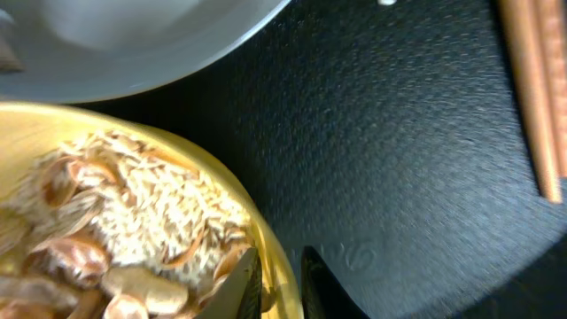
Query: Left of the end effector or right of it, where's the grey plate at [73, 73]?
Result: left
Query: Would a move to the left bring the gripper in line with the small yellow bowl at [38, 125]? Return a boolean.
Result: true
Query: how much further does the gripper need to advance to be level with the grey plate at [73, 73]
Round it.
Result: about 2 centimeters
